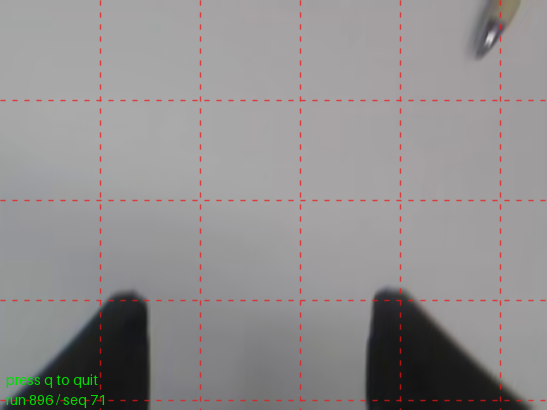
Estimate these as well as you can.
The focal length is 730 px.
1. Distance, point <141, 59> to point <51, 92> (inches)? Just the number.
1.5
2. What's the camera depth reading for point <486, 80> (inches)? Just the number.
12.8
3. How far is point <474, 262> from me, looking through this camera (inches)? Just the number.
12.8
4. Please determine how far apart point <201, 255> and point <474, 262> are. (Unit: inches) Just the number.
4.6
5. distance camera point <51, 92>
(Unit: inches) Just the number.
11.7
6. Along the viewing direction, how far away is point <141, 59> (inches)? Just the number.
11.9
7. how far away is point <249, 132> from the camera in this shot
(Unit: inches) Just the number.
12.2
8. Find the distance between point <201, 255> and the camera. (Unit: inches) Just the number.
12.1
